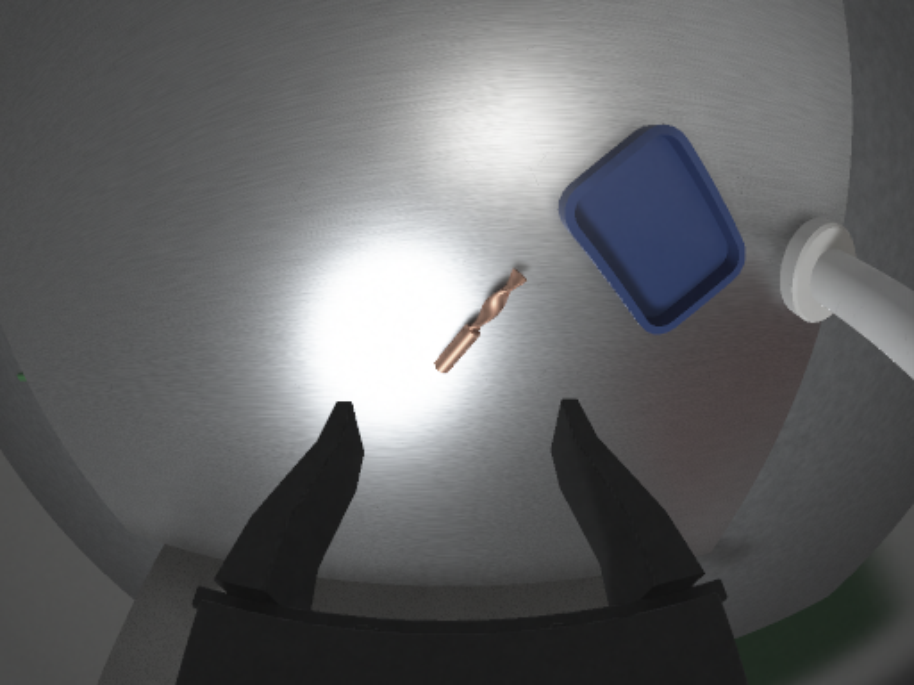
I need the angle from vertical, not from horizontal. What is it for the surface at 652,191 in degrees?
90 deg
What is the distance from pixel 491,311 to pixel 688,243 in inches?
5.8 inches
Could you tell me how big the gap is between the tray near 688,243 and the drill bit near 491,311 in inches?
1.6 inches
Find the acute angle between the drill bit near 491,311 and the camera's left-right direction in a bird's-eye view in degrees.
54 deg
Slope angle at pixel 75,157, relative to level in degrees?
0 deg
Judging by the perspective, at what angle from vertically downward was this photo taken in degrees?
29 deg
